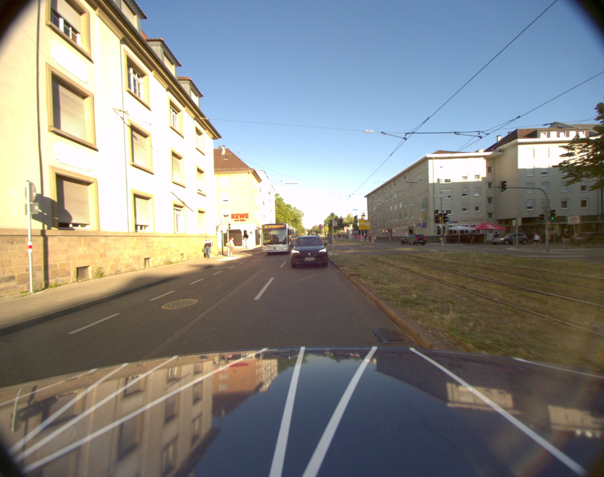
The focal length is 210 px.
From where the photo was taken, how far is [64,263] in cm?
727

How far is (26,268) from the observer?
6.26m

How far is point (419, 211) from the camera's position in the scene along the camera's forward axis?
131ft

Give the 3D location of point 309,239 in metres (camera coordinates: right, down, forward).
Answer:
(0.35, -0.10, 12.52)

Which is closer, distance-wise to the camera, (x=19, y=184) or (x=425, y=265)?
(x=19, y=184)

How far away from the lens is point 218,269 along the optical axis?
12.2 metres

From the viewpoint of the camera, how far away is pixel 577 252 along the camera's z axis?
14.7 meters

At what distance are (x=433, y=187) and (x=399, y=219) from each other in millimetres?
12790

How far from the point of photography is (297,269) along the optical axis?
10.8 metres

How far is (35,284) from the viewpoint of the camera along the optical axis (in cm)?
646

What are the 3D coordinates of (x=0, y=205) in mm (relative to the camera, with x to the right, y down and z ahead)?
(-8247, -967, 5778)

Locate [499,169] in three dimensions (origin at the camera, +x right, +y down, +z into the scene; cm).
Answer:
(3364, -1224, 3642)

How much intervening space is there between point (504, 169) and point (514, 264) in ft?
125

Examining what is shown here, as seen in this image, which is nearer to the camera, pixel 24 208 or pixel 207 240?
pixel 24 208

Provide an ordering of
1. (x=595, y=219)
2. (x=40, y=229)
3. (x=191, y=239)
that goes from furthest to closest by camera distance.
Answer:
(x=595, y=219)
(x=191, y=239)
(x=40, y=229)

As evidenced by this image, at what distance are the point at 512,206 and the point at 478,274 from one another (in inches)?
1548

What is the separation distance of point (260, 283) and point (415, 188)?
42.2 meters

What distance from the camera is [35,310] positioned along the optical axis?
17.2ft

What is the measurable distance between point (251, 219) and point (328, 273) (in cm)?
2963

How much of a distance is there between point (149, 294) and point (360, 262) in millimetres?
9271

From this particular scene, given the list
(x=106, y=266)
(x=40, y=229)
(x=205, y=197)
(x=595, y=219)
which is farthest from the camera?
(x=595, y=219)

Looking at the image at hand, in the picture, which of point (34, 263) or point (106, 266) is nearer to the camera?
point (34, 263)

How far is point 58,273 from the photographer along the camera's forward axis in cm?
707
